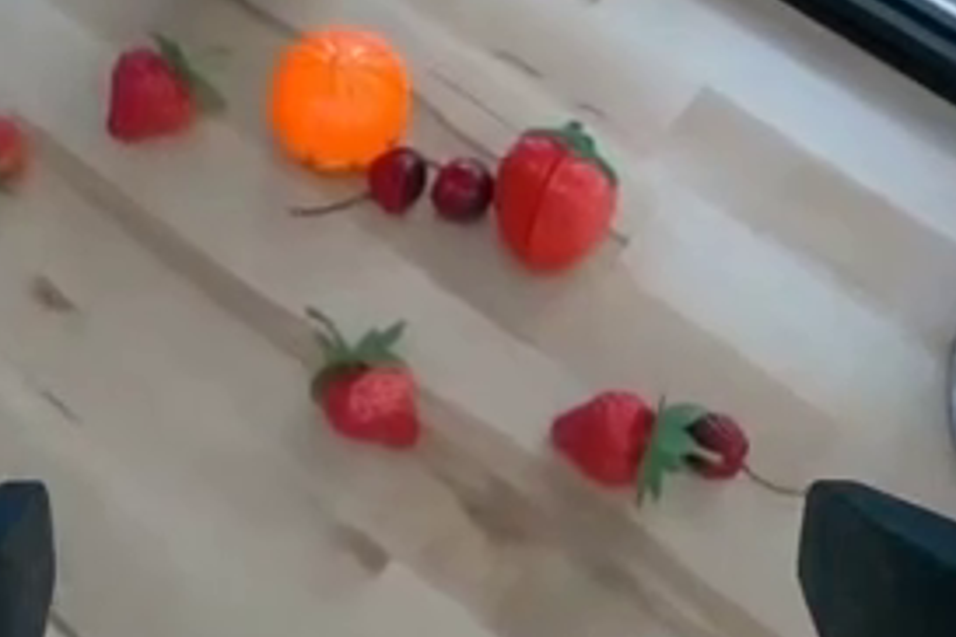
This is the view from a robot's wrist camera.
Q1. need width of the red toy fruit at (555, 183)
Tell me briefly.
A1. 3.9cm, roughly.

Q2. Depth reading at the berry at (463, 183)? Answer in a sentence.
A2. The camera is 41.3cm from the berry at (463, 183).

